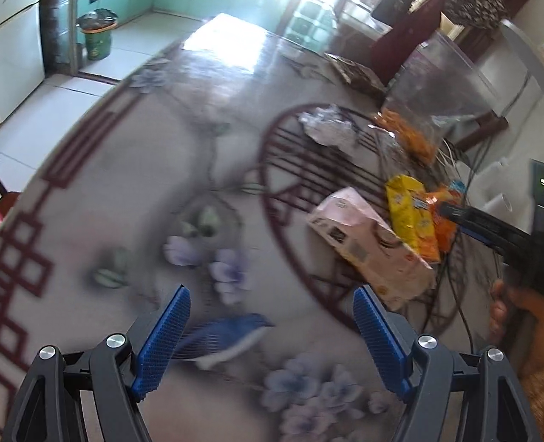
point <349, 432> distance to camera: 0.196 m.
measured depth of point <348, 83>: 0.520 m.
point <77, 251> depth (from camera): 0.188 m.
